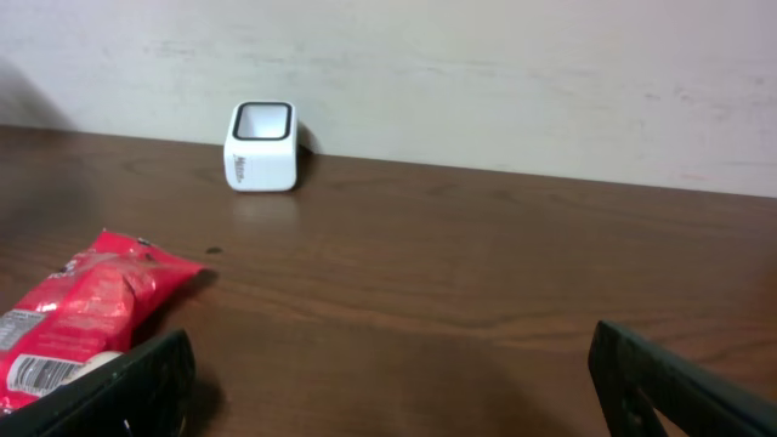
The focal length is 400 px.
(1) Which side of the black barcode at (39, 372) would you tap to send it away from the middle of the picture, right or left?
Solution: right
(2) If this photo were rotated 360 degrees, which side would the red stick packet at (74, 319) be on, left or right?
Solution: left
